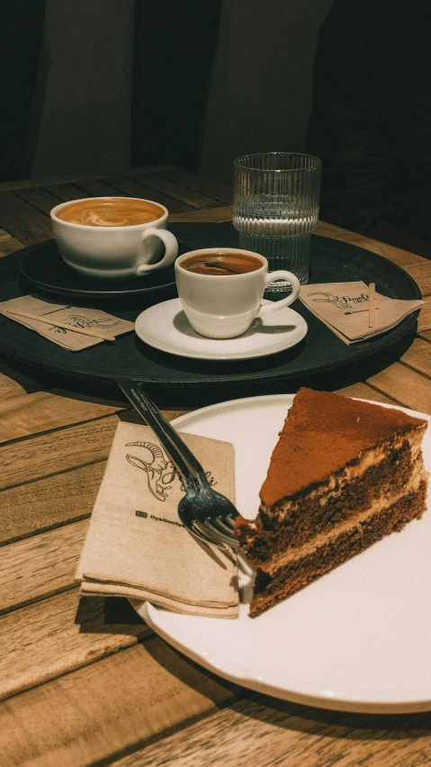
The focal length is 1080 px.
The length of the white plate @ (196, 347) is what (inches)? 4.7 in
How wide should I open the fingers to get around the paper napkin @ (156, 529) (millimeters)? 97 mm
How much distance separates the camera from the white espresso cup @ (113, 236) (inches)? 33.0 in
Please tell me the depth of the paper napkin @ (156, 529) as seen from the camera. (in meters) 0.562 m
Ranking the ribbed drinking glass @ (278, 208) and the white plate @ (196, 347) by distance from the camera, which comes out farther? The ribbed drinking glass
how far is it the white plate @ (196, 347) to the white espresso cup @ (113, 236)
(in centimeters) 14.5 cm
